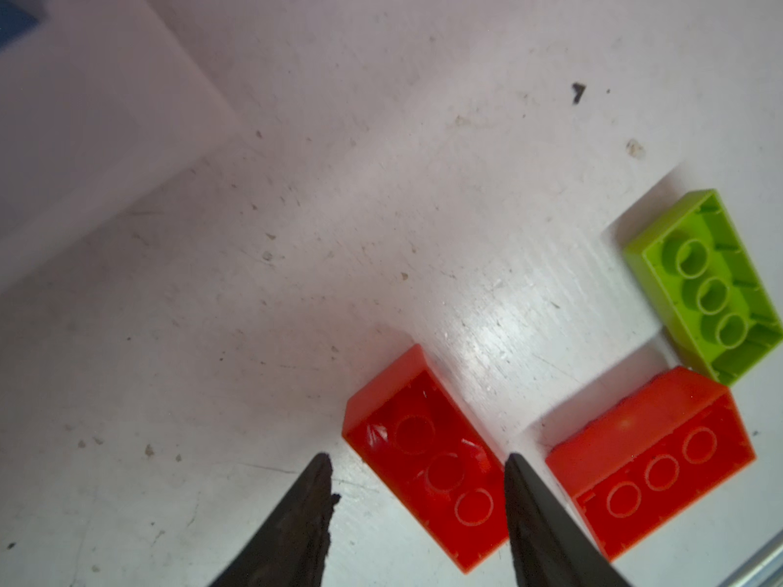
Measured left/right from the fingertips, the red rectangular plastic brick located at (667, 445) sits 8.9 centimetres to the right.
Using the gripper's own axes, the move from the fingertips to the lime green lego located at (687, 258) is 9.8 centimetres to the right, 4.4 centimetres up and 4.8 centimetres forward.
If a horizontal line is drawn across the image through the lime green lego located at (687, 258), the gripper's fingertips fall below it.
